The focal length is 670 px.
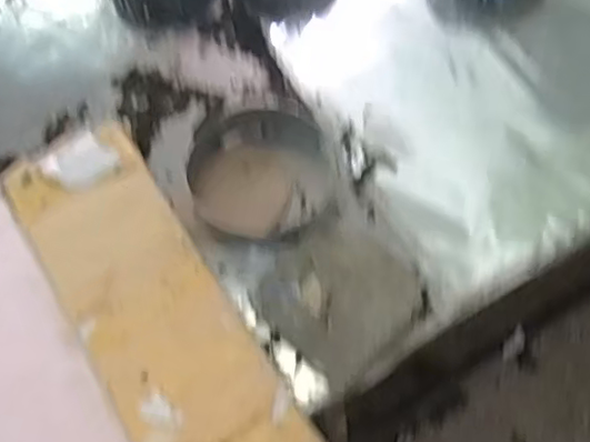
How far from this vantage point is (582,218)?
79.3cm

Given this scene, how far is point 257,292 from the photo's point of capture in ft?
2.471

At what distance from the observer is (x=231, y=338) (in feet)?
2.397

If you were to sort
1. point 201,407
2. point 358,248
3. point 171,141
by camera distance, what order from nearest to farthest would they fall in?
1. point 201,407
2. point 358,248
3. point 171,141

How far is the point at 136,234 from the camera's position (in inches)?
30.90

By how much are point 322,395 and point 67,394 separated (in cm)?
26.3

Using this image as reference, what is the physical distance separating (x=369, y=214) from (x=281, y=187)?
11.5 centimetres

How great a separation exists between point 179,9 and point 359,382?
0.593 metres

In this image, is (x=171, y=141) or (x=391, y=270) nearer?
(x=391, y=270)

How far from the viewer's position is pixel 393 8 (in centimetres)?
96.7

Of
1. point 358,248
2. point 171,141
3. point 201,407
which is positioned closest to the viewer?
point 201,407

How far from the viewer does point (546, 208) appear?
80.8 centimetres

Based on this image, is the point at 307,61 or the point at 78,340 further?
the point at 307,61

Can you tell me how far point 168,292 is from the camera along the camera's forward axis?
75.7 cm

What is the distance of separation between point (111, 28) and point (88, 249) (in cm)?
37.4

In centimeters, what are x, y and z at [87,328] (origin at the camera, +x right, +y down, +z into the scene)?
(-22.6, 11.5, 74.5)

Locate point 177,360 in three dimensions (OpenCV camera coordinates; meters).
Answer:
(-0.125, 0.146, 0.726)

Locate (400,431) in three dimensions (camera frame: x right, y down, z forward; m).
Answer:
(0.208, 0.411, 1.350)

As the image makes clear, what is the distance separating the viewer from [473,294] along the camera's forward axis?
75.6 cm

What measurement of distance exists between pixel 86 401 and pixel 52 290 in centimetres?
13.7

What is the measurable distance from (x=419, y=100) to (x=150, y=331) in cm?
45.3

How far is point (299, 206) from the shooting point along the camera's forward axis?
32.63 inches

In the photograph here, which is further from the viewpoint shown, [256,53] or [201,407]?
[256,53]
